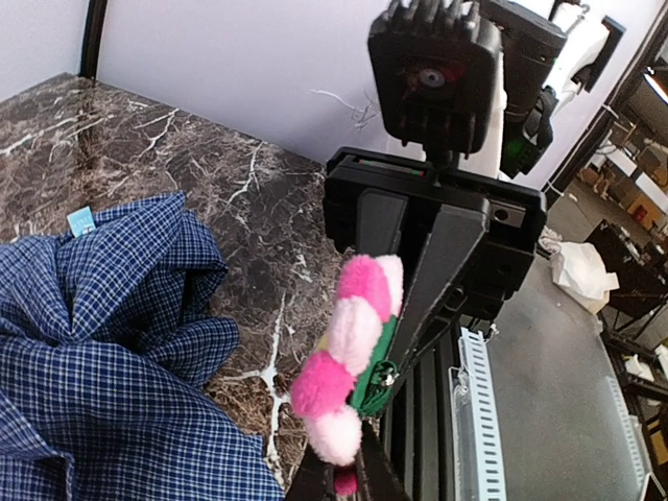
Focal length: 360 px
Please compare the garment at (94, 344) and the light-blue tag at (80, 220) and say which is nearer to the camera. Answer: The garment
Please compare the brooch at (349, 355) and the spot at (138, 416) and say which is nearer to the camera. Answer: The brooch at (349, 355)
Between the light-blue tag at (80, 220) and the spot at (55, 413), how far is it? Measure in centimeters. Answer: 14.3 centimeters
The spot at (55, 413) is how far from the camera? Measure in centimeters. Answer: 14.0 centimeters
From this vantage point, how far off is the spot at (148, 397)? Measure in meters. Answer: 0.173 meters
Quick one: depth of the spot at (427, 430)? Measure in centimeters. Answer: 31.6 centimeters
